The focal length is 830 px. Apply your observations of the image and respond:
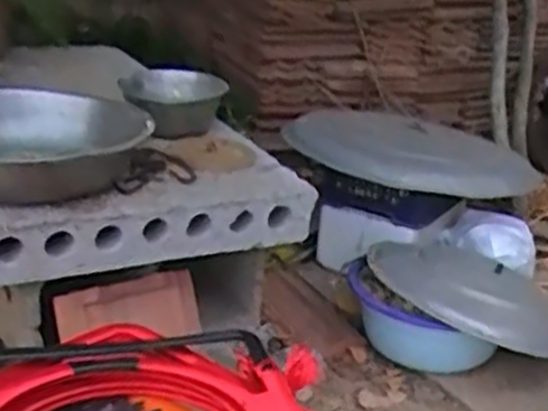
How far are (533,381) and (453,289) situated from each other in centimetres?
23.8

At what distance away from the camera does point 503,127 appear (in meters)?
2.451

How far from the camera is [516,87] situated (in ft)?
8.417

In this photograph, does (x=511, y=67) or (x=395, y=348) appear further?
(x=511, y=67)

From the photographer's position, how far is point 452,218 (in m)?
1.945

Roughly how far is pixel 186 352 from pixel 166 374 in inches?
1.27

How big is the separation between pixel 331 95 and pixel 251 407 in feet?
6.258

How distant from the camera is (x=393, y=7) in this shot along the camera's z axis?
2474 mm

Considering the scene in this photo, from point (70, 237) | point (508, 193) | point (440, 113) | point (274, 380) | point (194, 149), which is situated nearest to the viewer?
point (274, 380)

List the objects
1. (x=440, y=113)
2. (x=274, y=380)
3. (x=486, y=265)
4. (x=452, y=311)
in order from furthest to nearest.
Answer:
(x=440, y=113)
(x=486, y=265)
(x=452, y=311)
(x=274, y=380)

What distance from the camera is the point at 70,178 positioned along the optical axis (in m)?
1.043

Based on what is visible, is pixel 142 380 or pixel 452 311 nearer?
pixel 142 380

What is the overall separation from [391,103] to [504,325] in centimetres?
129.7

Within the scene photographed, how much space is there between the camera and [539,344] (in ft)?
4.914

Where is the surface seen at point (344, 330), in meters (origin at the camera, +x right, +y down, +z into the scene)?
(0.156, 0.277, 1.806)

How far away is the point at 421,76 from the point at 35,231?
1.913 metres

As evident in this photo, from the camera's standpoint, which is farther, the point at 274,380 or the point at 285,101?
the point at 285,101

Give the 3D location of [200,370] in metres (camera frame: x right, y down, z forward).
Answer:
(-0.077, 0.172, 0.859)

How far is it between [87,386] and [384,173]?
1033 mm

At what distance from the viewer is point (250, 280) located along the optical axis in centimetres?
125.6

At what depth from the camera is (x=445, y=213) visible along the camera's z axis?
1933 millimetres

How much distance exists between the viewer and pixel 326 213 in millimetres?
1926

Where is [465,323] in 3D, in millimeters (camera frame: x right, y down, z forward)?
(349, 214, 1478)
